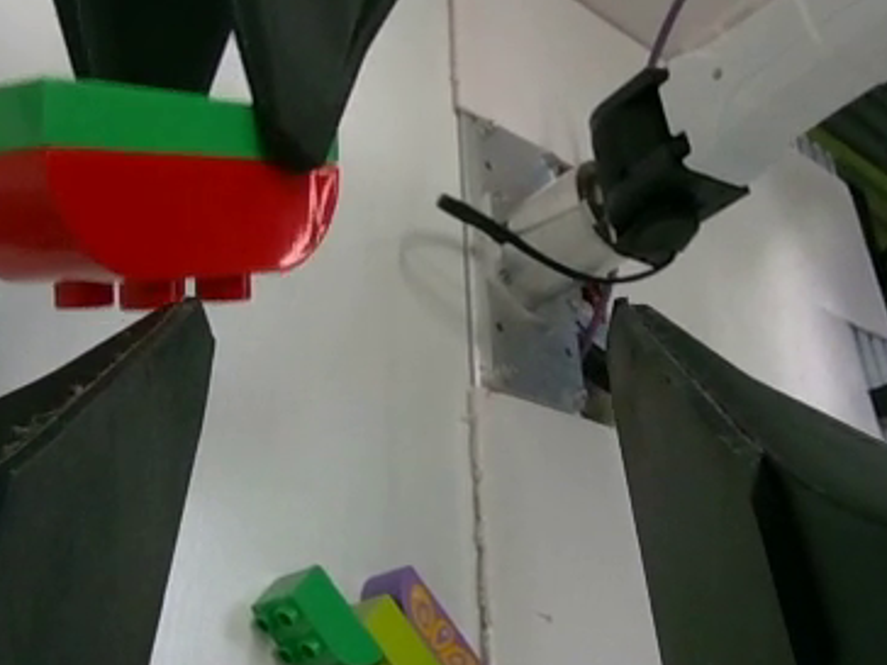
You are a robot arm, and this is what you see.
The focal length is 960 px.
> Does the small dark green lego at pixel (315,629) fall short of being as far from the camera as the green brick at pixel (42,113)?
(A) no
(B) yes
A
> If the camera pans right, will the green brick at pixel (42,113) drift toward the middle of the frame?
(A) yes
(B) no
B
